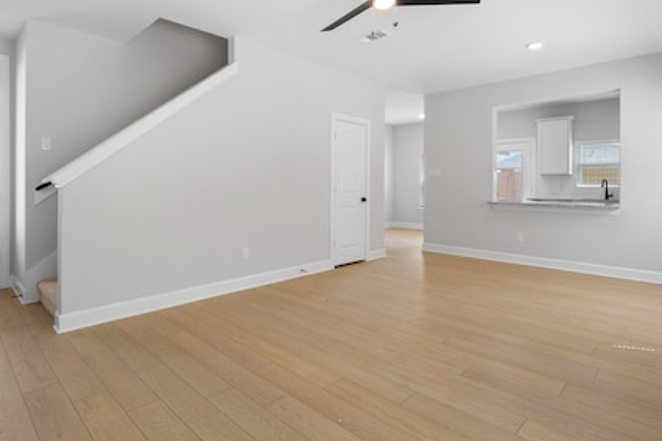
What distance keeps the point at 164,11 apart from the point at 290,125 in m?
1.90

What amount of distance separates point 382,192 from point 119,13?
432 centimetres

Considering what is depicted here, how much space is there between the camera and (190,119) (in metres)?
3.72

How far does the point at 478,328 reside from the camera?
3.44m

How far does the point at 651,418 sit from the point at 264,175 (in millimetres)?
3604

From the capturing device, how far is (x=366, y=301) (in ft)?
13.3

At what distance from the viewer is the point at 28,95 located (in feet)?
11.4

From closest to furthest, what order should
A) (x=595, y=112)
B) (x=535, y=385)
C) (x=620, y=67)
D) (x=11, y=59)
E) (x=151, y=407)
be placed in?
1. (x=151, y=407)
2. (x=535, y=385)
3. (x=11, y=59)
4. (x=620, y=67)
5. (x=595, y=112)

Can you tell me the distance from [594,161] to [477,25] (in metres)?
5.21

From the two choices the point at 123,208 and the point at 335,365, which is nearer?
the point at 335,365

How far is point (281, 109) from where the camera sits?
4645 millimetres

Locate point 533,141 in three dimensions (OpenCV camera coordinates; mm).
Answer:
(3991, -1641, 8316)

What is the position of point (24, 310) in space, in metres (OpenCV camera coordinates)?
(-2.77, 0.81, 3.41)

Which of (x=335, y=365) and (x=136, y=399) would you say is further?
(x=335, y=365)

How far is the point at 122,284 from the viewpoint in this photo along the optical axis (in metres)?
3.33

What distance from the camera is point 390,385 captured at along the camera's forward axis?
2440 mm

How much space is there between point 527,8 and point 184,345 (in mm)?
3995

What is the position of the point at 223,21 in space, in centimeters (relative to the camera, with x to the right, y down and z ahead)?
(-106, -195, 363)

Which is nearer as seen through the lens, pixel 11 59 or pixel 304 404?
pixel 304 404

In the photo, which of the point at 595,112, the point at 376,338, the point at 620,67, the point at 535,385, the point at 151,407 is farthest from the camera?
the point at 595,112

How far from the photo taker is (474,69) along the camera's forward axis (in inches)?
216

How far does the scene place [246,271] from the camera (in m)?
4.41

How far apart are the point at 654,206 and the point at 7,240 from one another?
24.3 feet
